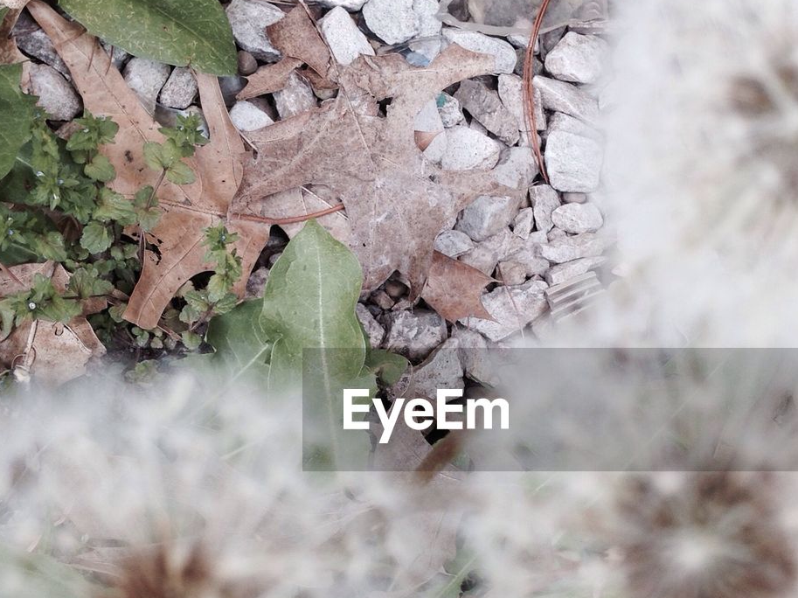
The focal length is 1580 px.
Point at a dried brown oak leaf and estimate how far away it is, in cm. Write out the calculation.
Pixel: (135, 173)
Edge pixels: (37, 1), (238, 294)
Size in pixels = sqrt((238 - 37)^2 + (294 - 1)^2) = 355 px
Real size: about 9.5 cm
Depth = focal length * real size / size in pixels = 1580 * 9.5 / 355 = 42.3 cm
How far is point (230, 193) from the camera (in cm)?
42.6
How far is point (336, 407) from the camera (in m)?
0.40
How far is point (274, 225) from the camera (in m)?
0.43
